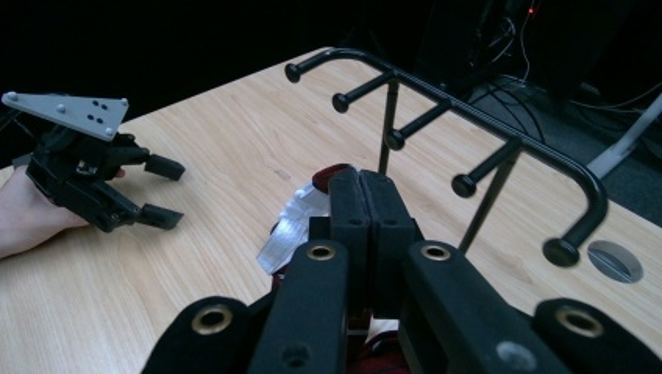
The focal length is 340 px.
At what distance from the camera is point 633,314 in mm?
308

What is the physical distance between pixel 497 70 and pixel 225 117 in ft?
5.48

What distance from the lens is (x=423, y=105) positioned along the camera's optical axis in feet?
1.73

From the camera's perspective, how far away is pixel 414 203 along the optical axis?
39.3 centimetres

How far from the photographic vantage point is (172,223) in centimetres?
35.2

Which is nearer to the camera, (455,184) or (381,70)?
(455,184)

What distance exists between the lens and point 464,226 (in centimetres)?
37.2

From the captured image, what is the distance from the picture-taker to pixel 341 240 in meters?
0.08

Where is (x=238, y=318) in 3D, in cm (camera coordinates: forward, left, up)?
(5.8, 1.6, -2.3)

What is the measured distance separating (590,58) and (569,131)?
387mm

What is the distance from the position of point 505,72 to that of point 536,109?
0.28m

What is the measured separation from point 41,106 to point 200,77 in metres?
0.99

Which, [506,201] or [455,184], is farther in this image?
[506,201]

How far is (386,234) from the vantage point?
8.0 centimetres

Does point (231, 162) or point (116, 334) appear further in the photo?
point (231, 162)

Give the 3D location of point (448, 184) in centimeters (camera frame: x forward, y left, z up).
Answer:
(41.4, -14.5, 0.3)

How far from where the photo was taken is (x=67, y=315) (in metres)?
0.30
